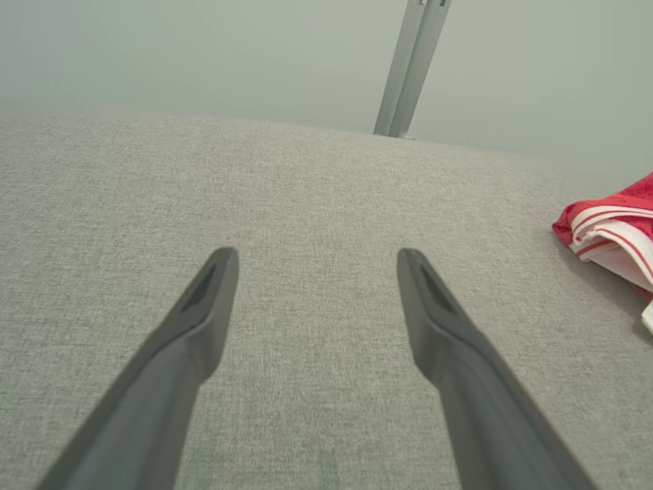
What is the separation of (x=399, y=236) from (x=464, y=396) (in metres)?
0.200

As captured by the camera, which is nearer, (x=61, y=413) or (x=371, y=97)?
(x=61, y=413)

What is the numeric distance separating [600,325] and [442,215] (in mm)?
118

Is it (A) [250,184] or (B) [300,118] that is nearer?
(A) [250,184]

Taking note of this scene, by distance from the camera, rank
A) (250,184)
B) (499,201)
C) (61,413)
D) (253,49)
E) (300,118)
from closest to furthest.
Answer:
(61,413) < (250,184) < (499,201) < (253,49) < (300,118)

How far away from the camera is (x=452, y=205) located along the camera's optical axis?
31.1cm

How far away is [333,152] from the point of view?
1.184 feet

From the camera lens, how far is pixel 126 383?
65 millimetres

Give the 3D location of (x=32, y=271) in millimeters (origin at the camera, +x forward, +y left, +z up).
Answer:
(190, 148, -14)

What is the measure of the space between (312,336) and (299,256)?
0.185ft

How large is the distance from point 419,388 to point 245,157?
0.725 feet

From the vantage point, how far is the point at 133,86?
64.3 centimetres

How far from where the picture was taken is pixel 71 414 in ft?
0.479

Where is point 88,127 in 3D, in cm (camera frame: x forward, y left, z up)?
(31.5, 19.8, 9.8)

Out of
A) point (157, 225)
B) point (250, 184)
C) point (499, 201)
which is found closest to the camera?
point (157, 225)

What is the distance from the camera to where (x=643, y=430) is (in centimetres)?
19.0

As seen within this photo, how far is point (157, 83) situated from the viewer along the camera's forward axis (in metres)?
0.646

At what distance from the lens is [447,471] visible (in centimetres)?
16.0

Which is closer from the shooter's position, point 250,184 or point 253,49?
point 250,184

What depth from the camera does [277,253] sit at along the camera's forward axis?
233 millimetres

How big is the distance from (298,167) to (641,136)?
885 mm

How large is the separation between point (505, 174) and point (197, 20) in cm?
51.3

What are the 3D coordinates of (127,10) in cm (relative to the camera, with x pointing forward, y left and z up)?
(57.4, 30.4, 35.9)
